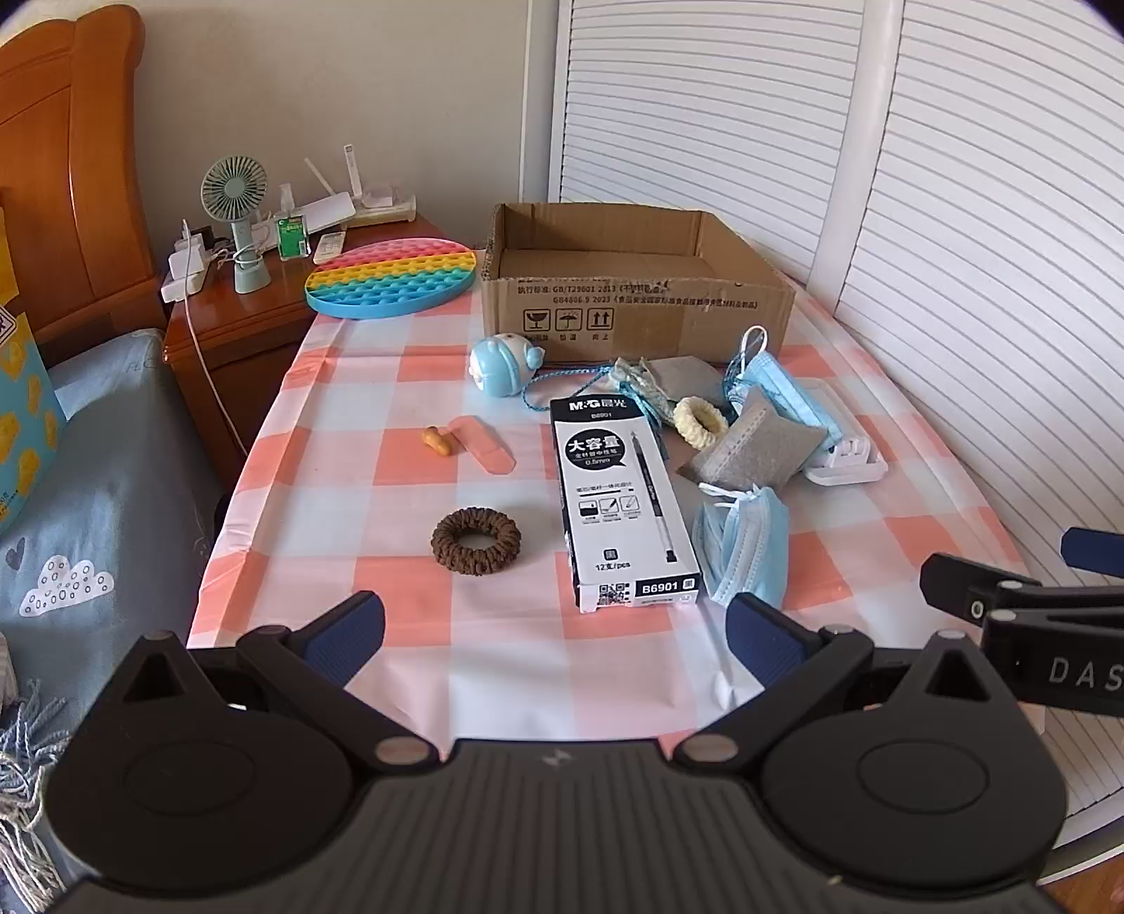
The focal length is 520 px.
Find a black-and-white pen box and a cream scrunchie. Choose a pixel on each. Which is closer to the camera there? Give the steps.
Black-and-white pen box: pixel (622, 503), depth ≈ 28.7 cm
Cream scrunchie: pixel (701, 422), depth ≈ 35.8 cm
Depths: 28.7 < 35.8
Closer to the camera: black-and-white pen box
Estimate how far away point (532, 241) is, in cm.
57.6
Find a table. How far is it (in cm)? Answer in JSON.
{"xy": [492, 676], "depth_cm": 23.2}
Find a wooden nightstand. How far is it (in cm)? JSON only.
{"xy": [232, 331], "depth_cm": 59.3}
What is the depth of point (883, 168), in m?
0.422
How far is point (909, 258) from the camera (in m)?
0.444
